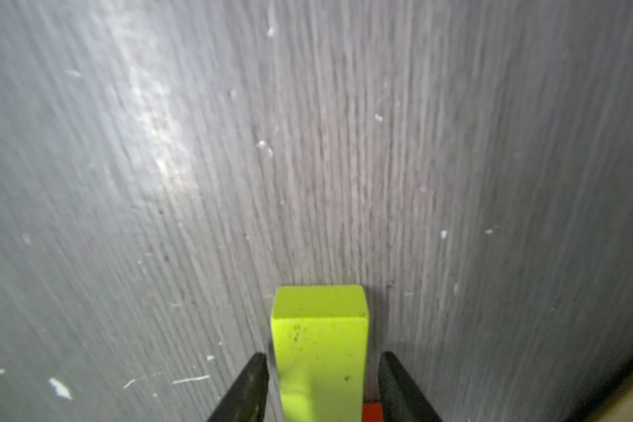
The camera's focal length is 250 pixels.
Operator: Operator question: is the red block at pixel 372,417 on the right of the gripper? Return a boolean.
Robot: True
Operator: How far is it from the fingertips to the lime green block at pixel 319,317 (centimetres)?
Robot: 3.2
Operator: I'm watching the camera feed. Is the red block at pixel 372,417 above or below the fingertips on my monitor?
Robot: Below
